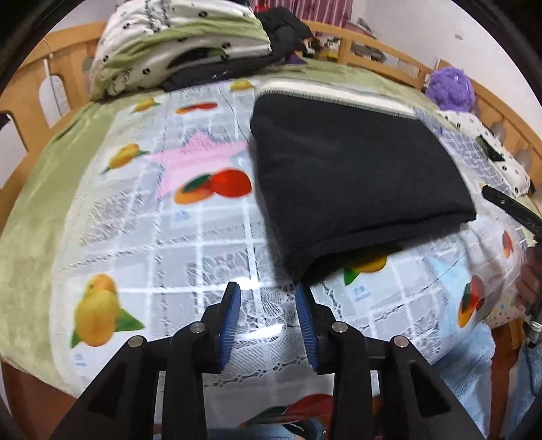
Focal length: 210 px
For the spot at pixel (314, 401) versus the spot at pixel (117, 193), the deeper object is the spot at pixel (117, 193).
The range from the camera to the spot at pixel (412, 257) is 178 mm.
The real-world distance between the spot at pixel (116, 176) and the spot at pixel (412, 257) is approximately 373 mm.
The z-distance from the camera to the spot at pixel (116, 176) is 221 mm.
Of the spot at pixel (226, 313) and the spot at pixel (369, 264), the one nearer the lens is the spot at pixel (226, 313).
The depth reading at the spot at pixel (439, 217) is 180 mm.
